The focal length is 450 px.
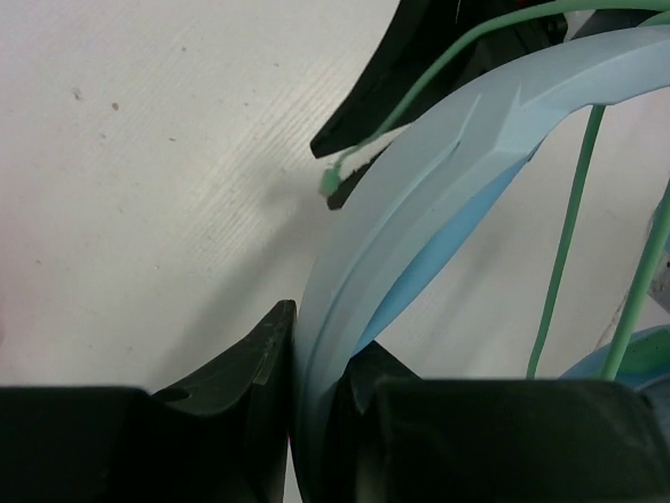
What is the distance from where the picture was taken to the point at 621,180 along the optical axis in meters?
0.474

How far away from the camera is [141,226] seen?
1.114 ft

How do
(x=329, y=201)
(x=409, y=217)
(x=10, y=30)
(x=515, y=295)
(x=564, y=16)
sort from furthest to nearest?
(x=515, y=295) → (x=10, y=30) → (x=329, y=201) → (x=564, y=16) → (x=409, y=217)

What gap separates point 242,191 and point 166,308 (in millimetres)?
109

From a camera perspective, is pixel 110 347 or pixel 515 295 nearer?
pixel 110 347

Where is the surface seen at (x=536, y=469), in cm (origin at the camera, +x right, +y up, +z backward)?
(1.4, -1.5, -3.0)

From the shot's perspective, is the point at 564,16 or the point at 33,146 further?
the point at 33,146

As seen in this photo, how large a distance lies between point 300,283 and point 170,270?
10.4 centimetres

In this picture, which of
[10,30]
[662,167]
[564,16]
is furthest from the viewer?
[662,167]

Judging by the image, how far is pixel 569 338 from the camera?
17.67 inches

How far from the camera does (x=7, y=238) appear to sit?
31.4cm

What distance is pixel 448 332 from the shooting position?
41.1 centimetres

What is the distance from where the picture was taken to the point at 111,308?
1.089 ft

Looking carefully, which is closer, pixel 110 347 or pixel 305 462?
pixel 305 462

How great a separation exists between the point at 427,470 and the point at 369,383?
5.1 cm

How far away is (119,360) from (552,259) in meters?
0.403

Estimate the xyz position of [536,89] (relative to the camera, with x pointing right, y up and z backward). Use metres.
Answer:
(0.034, 0.027, -0.076)

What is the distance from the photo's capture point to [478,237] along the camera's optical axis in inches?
16.61

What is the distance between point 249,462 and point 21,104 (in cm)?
35.9

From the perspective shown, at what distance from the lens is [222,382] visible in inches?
3.19

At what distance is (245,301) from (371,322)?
0.934 ft

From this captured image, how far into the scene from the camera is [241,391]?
7.5cm

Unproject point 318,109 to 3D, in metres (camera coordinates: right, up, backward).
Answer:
(-0.014, 0.120, -0.382)
